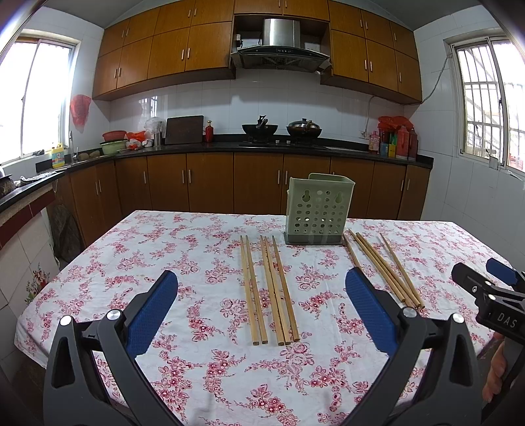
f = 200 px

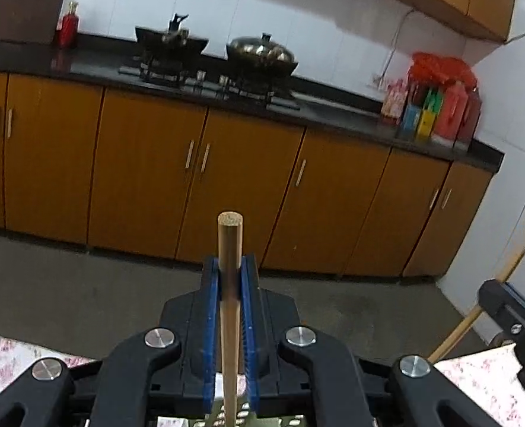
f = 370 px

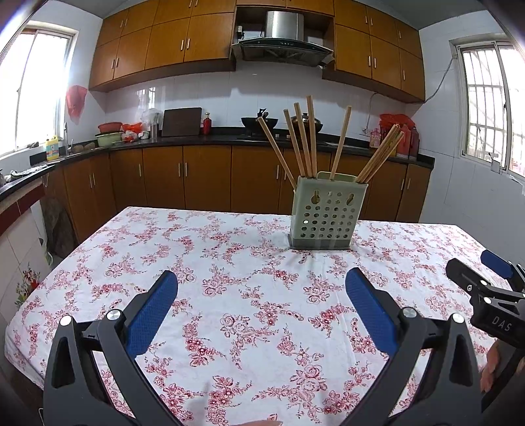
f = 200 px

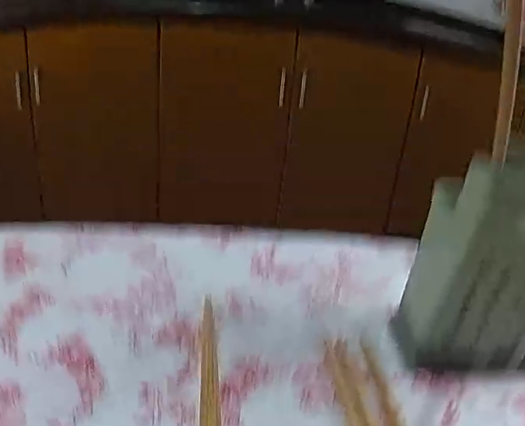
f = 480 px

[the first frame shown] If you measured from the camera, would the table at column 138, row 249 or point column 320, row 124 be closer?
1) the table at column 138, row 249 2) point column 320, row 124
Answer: 1
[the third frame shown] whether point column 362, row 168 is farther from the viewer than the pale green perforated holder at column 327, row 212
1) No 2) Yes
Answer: 2
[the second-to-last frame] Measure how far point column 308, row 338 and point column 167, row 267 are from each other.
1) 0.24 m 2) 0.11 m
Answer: 1
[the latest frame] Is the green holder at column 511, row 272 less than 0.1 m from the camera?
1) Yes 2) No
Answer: 2
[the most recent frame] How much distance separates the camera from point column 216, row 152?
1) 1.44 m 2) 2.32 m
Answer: 1
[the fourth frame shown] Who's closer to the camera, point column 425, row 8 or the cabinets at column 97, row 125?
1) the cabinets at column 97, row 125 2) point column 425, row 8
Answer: 1
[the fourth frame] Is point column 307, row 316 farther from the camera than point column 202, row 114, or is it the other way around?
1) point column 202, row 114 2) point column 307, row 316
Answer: 1
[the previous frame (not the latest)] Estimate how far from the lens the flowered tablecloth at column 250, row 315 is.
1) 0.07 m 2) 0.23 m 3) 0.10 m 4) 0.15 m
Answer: 2
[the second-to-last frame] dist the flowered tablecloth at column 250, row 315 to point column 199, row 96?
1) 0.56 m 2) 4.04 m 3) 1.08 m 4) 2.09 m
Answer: 4
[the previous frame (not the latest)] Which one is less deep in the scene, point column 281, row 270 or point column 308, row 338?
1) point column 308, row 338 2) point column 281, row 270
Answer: 1
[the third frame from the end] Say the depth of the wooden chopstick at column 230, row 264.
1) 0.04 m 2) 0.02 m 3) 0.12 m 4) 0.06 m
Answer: 3
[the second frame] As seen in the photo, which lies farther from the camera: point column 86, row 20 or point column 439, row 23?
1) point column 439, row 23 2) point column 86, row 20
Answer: 1
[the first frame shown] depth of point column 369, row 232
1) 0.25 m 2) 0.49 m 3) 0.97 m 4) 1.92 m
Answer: 2
